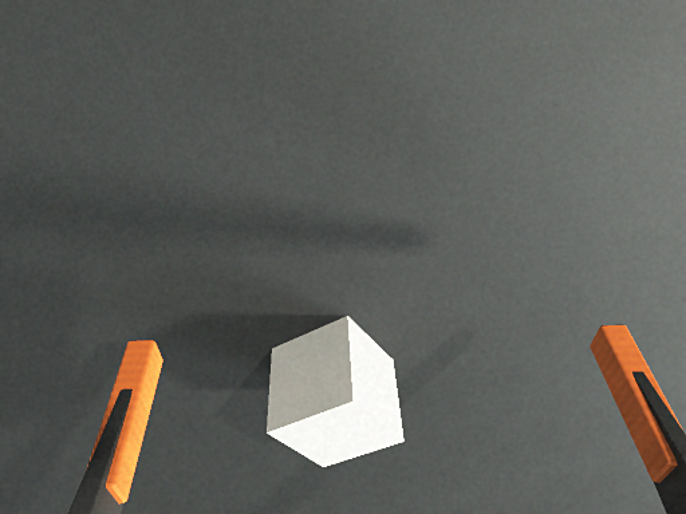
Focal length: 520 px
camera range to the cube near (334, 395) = 14 cm
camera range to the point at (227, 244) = 13 cm
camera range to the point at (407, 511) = 27 cm
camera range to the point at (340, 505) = 26 cm
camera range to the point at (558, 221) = 13 cm
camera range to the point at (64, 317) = 15 cm
